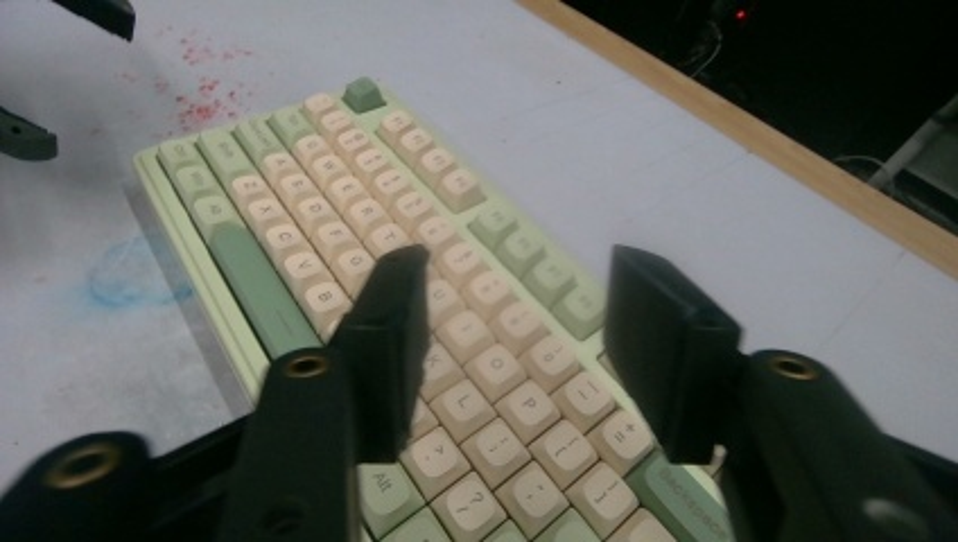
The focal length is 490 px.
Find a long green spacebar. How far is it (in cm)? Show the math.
Location: (274, 315)
Endpoints: (240, 302), (278, 279)
Span in pixels = √((278 − 240)² + (302 − 279)²) = 44 px
Real span ≈ 1.7 cm
Depth = focal length × real span ÷ span in pixels = 490 × 1.7 ÷ 44 = 18.9 cm
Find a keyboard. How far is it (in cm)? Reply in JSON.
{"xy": [297, 190], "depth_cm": 22.9}
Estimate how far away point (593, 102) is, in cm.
38.7
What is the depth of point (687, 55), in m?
1.698
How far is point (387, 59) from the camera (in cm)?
38.3
